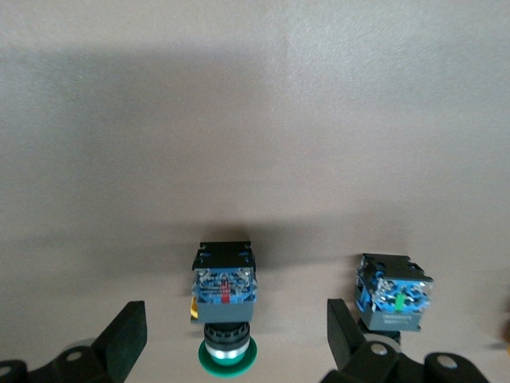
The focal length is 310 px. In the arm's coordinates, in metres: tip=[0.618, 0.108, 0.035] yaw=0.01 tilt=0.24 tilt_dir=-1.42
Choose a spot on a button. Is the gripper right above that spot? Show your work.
Button: at (227, 307)
Spot straight below the gripper: (236, 293)
Offset right in the image ~ -0.006 m
Offset up in the image ~ -0.010 m
Image right, in the arm's axes = (cos(yaw), sin(yaw)) = (cos(0.01), sin(0.01)) = (1.000, 0.010)
Image up, in the arm's axes = (-sin(yaw), cos(yaw)) = (-0.010, 1.000)
Move = offset right * image right + offset up * image up = -0.006 * (1.000, 0.010) + (-0.010) * (-0.010, 1.000) = (-0.006, -0.010) m
Target = tip + move = (0.618, 0.108) + (-0.006, -0.010) = (0.612, 0.098) m
Distance to move = sqrt((-0.006)**2 + (-0.010)**2) = 0.012 m
Lined up (within 0.02 m)? 0.012 < 0.02, so yes
